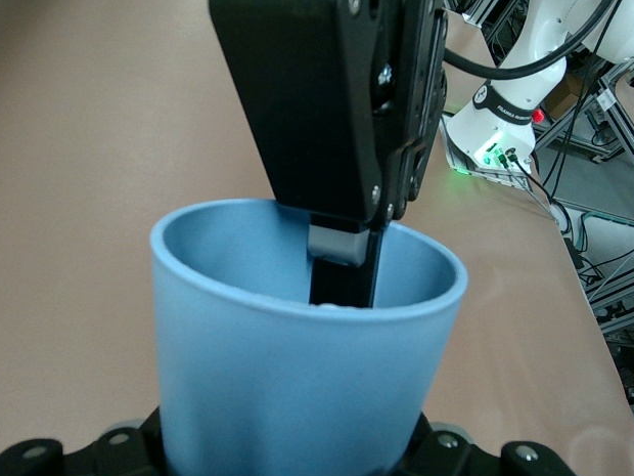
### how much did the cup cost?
i can't tell its price from a photo.

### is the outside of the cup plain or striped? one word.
plain

### In this photo, does pixel (86,421) lie less than 70 centimetres from the point the shot was taken from?
yep

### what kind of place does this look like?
a robotics lab or workshop

### Less than 20 centimetres from the camera: is that where pixel (382,386) is?
yep

### How far back from the lens is the spot near (295,389)?
~8.4 centimetres

### Work out whether pixel (277,338) or pixel (94,432) is the more distant one.
pixel (94,432)

